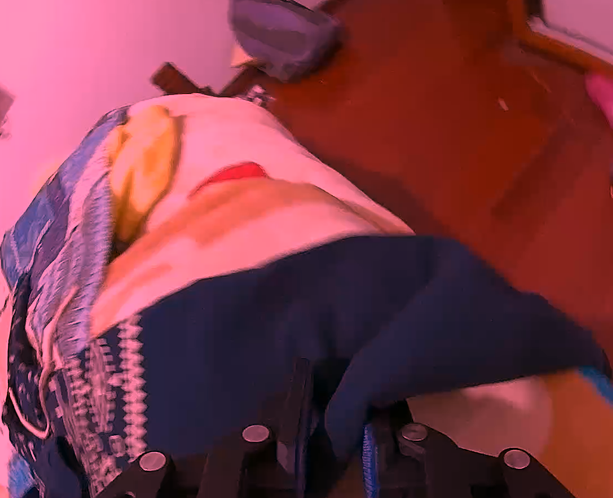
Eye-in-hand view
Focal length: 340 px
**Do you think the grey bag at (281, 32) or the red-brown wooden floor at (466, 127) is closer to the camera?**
Looking at the grey bag at (281, 32) and the red-brown wooden floor at (466, 127), what sits nearer the lens is the red-brown wooden floor.

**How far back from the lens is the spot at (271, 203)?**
The camera sees the spot at (271, 203) at a depth of 8.1 in.

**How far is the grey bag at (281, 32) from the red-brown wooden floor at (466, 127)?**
The distance from the grey bag at (281, 32) to the red-brown wooden floor at (466, 127) is 31.3 in.

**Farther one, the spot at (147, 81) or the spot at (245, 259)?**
For the spot at (147, 81) versus the spot at (245, 259), the deeper object is the spot at (147, 81).

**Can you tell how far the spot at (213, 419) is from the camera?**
Relative to the camera, the spot at (213, 419) sits at a depth of 4.7 in.

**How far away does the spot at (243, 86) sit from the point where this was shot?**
In camera coordinates, the spot at (243, 86) has a depth of 55.0 in.

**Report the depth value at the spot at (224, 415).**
In camera coordinates, the spot at (224, 415) has a depth of 4.7 in.

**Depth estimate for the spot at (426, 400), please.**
From where the picture was taken, the spot at (426, 400) is about 4.5 in away.

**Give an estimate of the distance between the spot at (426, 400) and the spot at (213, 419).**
The spot at (426, 400) and the spot at (213, 419) are 3.3 in apart.

